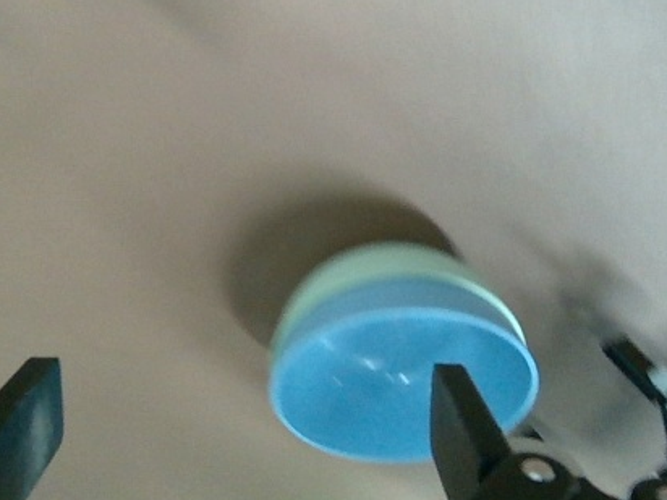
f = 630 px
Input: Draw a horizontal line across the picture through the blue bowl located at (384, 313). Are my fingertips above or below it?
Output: In the picture, the fingertips are below the blue bowl located at (384, 313).
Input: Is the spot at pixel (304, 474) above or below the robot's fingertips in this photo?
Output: In the photo, the spot at pixel (304, 474) is below the robot's fingertips.
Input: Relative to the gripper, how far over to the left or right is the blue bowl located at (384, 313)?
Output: 5.2 centimeters to the right, roughly.
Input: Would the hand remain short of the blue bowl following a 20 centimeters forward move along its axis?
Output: No
